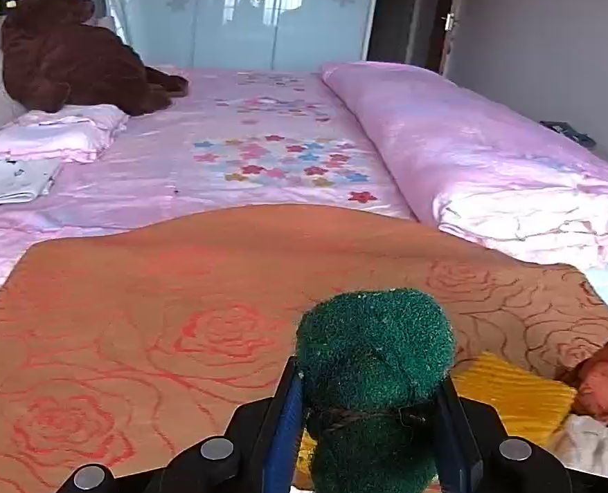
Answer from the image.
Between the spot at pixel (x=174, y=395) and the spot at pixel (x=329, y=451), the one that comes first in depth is the spot at pixel (x=329, y=451).
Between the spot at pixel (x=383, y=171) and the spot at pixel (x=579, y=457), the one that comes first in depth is the spot at pixel (x=579, y=457).
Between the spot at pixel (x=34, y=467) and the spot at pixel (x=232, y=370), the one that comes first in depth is the spot at pixel (x=34, y=467).
